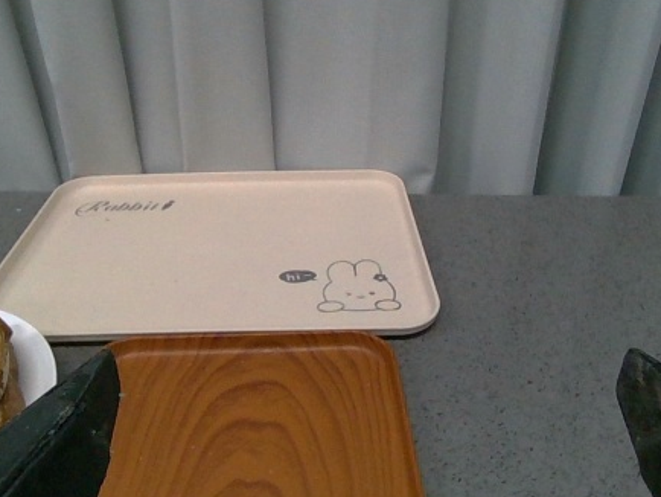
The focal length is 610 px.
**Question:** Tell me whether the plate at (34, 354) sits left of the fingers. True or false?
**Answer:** true

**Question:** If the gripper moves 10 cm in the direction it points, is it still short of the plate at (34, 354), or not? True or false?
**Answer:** true

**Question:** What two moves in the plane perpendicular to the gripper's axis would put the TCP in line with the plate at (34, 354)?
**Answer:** 19.6 cm to the left, 21.2 cm down

